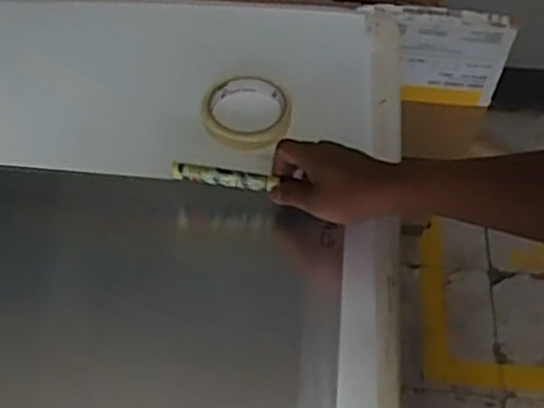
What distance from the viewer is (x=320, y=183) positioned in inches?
23.23

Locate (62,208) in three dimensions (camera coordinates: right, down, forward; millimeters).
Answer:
(-208, 4, 707)

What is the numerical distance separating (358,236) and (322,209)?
0.060 m

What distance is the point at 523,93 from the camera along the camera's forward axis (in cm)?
172.3

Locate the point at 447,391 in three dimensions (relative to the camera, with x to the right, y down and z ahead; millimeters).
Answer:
(342, 366, 1392)

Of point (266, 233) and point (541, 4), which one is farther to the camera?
point (541, 4)

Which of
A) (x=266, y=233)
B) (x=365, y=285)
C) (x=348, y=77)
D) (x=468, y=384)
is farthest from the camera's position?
(x=468, y=384)

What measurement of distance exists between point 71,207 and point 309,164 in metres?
0.249

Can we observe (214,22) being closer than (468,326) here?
Yes

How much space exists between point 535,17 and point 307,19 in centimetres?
85.2

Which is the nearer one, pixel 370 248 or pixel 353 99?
pixel 370 248

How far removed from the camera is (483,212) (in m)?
0.524

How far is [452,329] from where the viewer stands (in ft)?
4.868

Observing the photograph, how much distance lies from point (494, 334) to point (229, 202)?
95.8 centimetres

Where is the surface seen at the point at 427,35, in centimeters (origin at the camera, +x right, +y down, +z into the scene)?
(19.1, -20.8, 89.1)

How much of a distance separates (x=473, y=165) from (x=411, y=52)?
1.347 ft

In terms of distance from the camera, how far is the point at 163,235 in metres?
0.713

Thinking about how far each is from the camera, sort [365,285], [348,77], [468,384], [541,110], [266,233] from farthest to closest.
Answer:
[541,110], [468,384], [348,77], [266,233], [365,285]

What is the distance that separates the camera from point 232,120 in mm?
758

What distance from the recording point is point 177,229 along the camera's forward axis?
0.702 m

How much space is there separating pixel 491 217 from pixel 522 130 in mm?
1359

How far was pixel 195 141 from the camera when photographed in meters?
0.760

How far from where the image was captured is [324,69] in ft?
2.542
